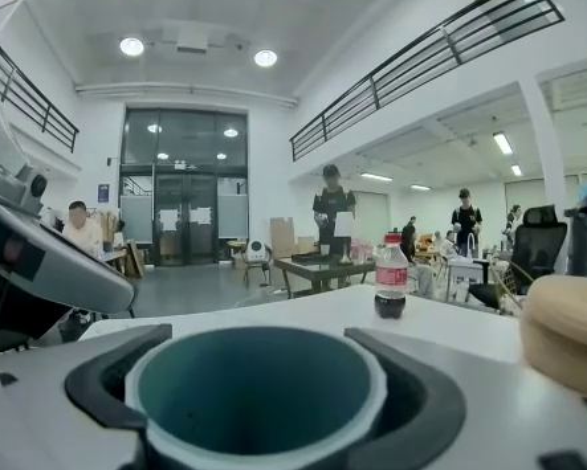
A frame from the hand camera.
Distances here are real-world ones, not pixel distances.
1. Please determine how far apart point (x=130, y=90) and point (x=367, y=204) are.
7.58 metres
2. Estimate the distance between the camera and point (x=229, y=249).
5.39 metres
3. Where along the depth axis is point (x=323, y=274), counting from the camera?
1.29 metres
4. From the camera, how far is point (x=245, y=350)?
0.10 metres
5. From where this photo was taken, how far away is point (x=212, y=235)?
5.15 metres
